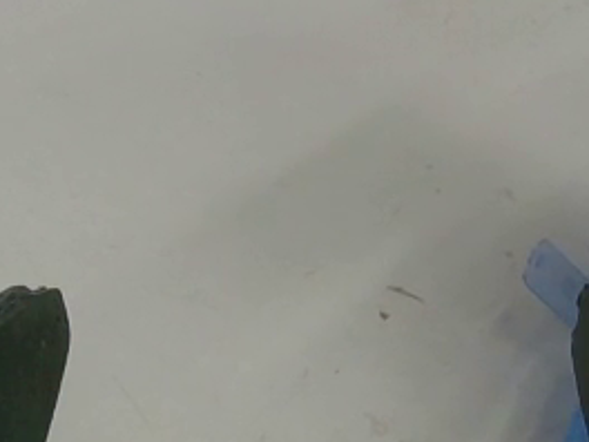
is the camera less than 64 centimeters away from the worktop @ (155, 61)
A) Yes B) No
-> A
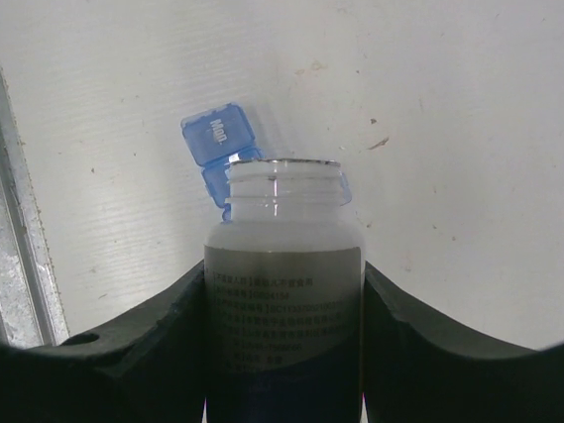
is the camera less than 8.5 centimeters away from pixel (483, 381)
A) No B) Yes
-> B
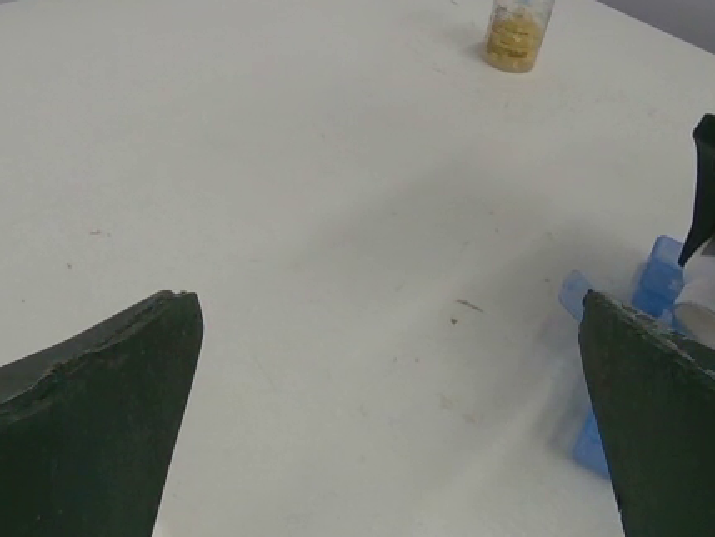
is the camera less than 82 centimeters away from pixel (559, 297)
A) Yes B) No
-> A
